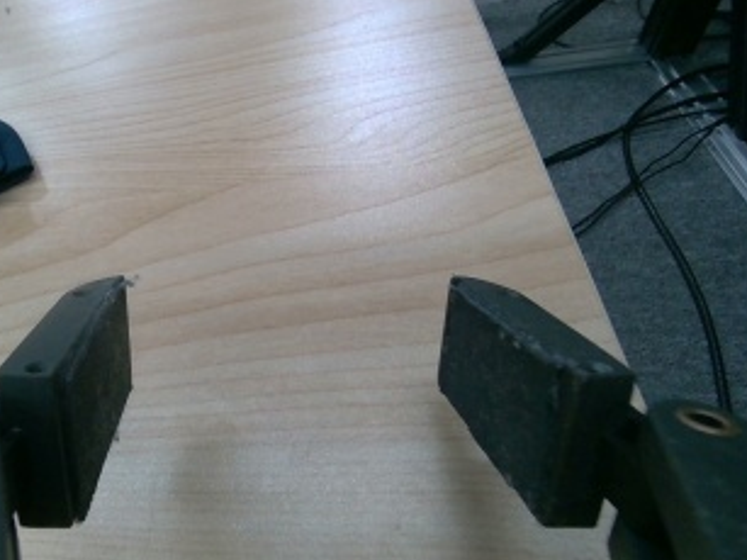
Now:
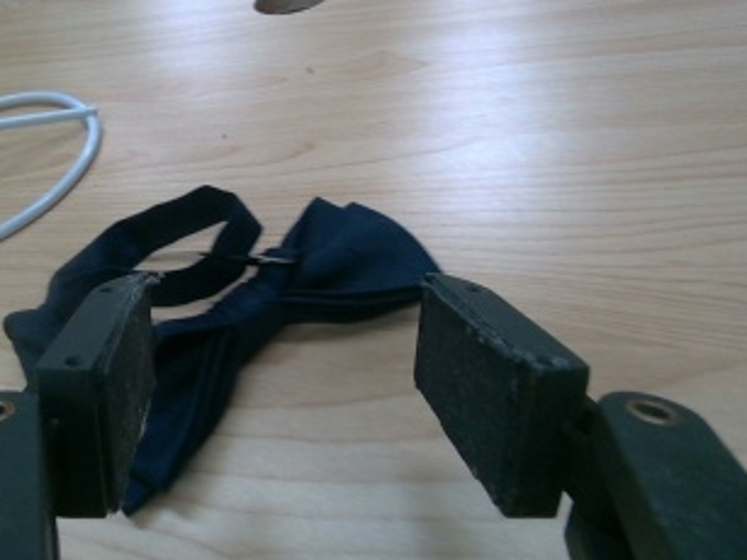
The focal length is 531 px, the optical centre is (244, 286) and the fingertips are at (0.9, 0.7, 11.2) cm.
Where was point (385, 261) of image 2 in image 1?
out of view
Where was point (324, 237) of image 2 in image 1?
out of view
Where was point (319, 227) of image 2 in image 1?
out of view
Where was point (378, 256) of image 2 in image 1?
out of view
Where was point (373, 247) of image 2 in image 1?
out of view
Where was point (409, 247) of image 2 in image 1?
[9, 142]
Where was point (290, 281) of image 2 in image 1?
out of view
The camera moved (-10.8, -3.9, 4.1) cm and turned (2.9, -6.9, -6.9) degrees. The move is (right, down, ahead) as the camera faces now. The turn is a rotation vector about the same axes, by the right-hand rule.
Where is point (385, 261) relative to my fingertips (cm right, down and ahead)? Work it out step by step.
In image 1: out of view, so can't triangulate
Depth ≈ 16.0 cm
Right of the camera = (x - centre x) * depth / focal length = (385 - 244) * 16.0 / 531 = 4.2 cm
Down from the camera = (y - centre y) * depth / focal length = (261 - 286) * 16.0 / 531 = -0.8 cm
From the fingertips = (right, down, depth) - fingertips = (4.2, -0.8, 16.0) - (0.9, 0.7, 11.2) = (3.3, -1.5, 4.8) cm
Between the fingers? no
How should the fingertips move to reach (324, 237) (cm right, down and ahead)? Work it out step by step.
In image 1: out of view, so can't triangulate
Depth ≈ 16.7 cm
Right of the camera = (x - centre x) * depth / focal length = (324 - 244) * 16.7 / 531 = 2.5 cm
Down from the camera = (y - centre y) * depth / focal length = (237 - 286) * 16.7 / 531 = -1.5 cm
From the fingertips = (right, down, depth) - fingertips = (2.5, -1.5, 16.7) - (0.9, 0.7, 11.2) = (1.6, -2.2, 5.5) cm
Between the fingers? no
